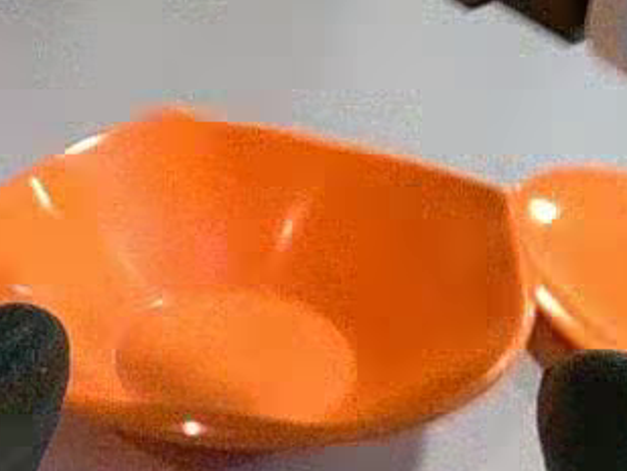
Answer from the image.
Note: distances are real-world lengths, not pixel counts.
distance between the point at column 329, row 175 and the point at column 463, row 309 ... 8.4 centimetres
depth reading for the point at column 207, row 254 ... 32.3 centimetres
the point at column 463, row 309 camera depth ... 28.0 centimetres
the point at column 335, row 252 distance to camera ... 32.5 centimetres
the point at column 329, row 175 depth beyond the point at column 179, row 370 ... 4.9 centimetres
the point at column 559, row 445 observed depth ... 10.0 centimetres
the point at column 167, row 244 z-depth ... 31.9 centimetres
